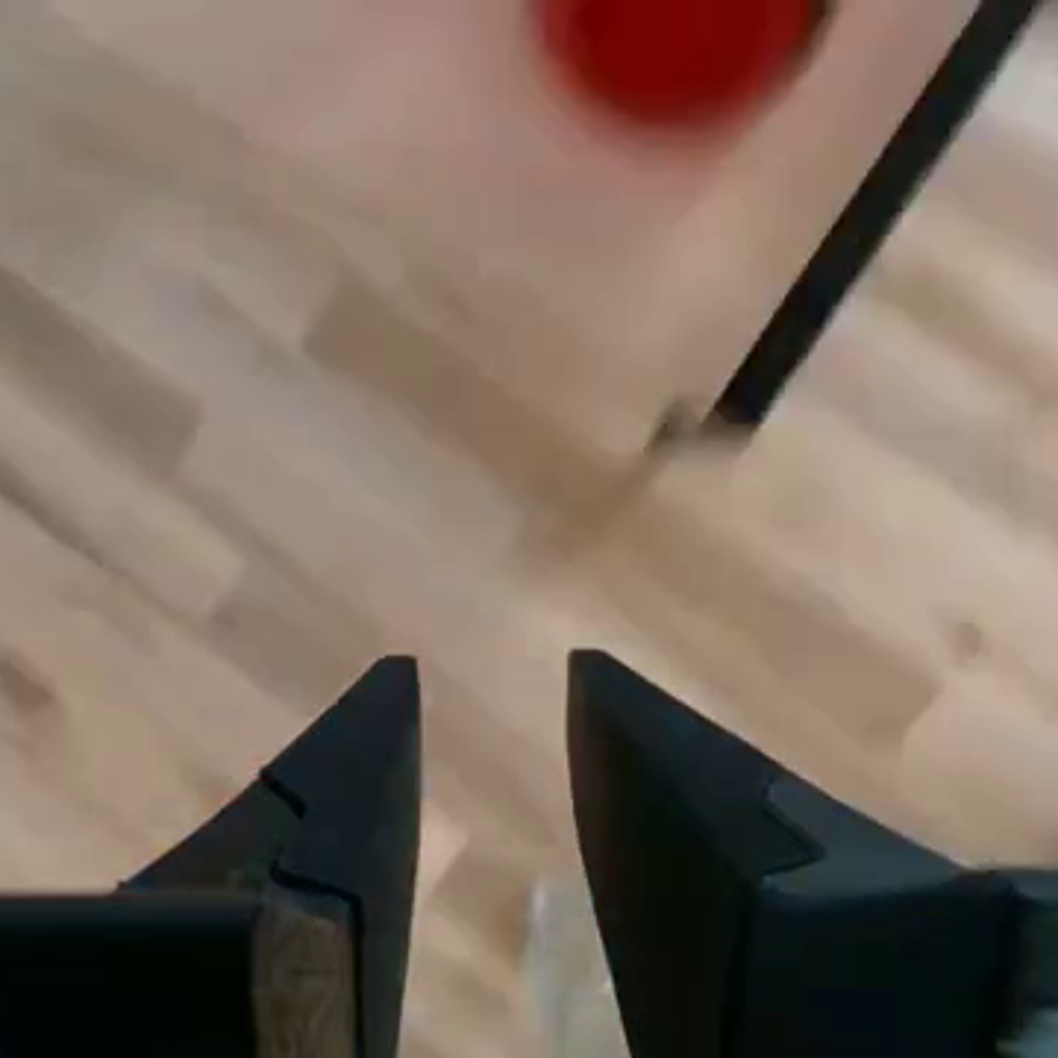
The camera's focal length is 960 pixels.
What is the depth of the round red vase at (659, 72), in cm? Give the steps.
True size ~ 5.5 cm
Edge pixels: (551, 72), (794, 72)
Size in pixels = 794 - 551 = 243 px
Distance from the camera = focal length * true size / size in pixels = 960 * 5.5 / 243 = 21.7 cm
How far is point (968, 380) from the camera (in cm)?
35.8
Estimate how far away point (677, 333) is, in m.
0.38
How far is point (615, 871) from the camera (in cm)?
8.7
